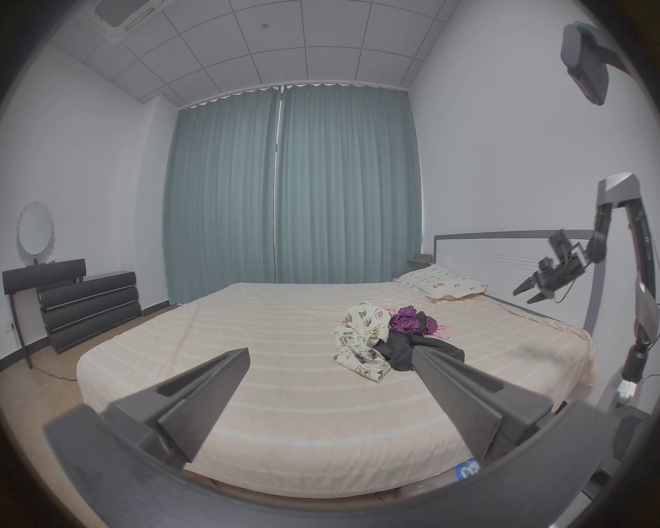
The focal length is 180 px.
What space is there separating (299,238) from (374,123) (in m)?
1.674

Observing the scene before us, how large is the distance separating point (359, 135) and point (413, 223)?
1216 mm

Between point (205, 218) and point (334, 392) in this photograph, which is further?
point (205, 218)

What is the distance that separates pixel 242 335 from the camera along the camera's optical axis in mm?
649

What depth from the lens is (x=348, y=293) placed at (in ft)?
4.258

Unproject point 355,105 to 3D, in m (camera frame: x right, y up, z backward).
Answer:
(0.334, 1.960, -1.741)

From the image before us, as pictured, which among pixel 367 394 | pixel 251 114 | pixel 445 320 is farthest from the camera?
pixel 251 114

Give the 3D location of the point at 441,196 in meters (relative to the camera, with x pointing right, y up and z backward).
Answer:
(1.093, 0.654, -1.491)

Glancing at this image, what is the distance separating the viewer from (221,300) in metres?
1.090

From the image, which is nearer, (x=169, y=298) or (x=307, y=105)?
(x=307, y=105)

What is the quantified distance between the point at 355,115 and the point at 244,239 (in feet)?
6.525

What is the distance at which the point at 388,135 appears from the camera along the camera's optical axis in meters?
1.794

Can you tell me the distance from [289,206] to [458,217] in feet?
5.426

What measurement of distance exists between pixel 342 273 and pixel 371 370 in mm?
1544

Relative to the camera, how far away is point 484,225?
98.8 centimetres

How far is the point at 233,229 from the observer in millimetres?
1876

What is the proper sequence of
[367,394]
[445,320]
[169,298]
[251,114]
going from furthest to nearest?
[169,298] → [251,114] → [445,320] → [367,394]

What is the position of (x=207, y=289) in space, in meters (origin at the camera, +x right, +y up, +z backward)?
(-1.511, -0.323, -1.943)

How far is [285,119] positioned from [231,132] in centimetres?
68.8

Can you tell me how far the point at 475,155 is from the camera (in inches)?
38.31

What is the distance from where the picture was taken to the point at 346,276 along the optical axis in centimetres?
197.4

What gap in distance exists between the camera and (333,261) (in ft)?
6.403

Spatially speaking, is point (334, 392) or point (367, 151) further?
point (367, 151)
